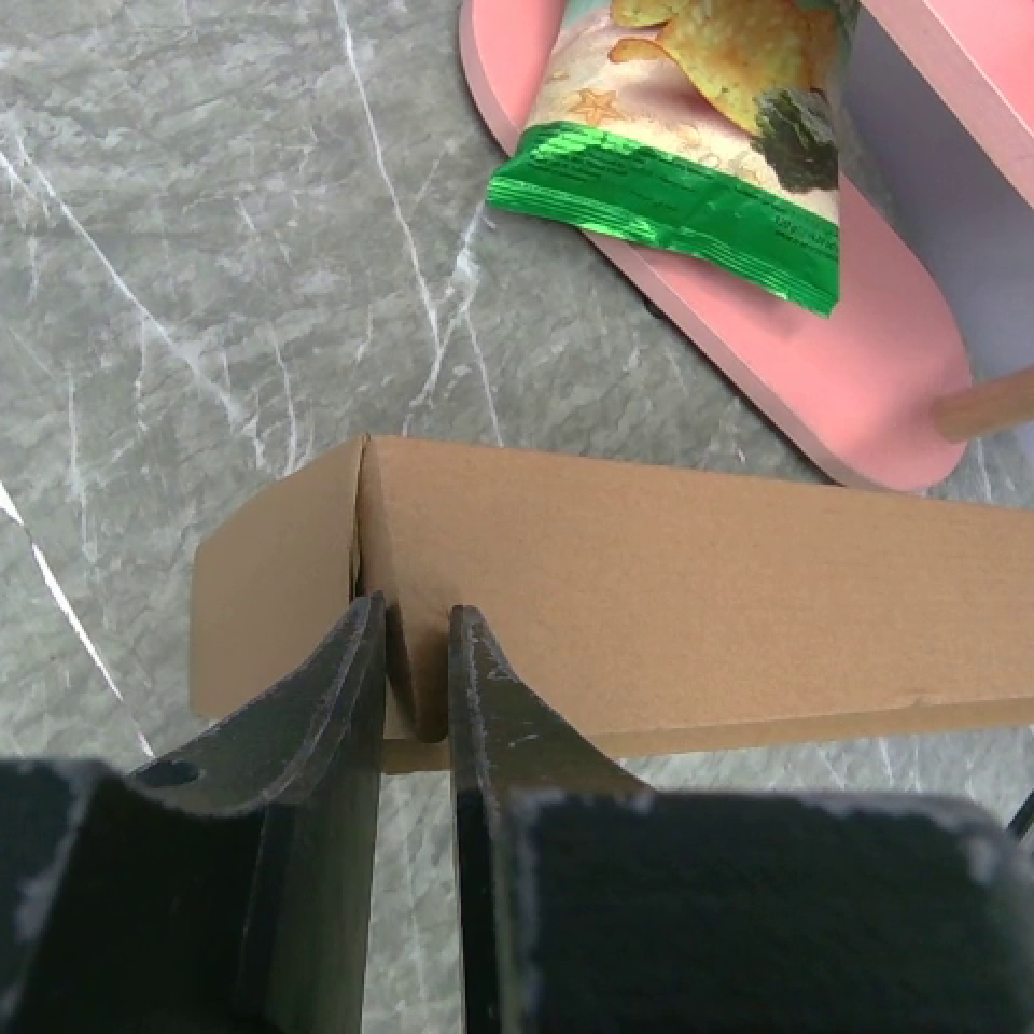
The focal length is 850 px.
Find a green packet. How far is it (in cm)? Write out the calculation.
Pixel: (679, 134)
Edge pixels: (521, 136), (837, 157)
Size in pixels = √((837 - 521)² + (157 - 136)²) = 317 px
Physical size ≈ 14.9 cm
Depth = focal length · physical size / size in pixels = 850 · 14.9 / 317 = 40.0 cm
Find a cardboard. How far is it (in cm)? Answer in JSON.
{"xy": [683, 608], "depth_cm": 17.5}
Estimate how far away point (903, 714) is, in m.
0.199
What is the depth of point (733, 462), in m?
0.466
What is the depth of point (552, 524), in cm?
17.0
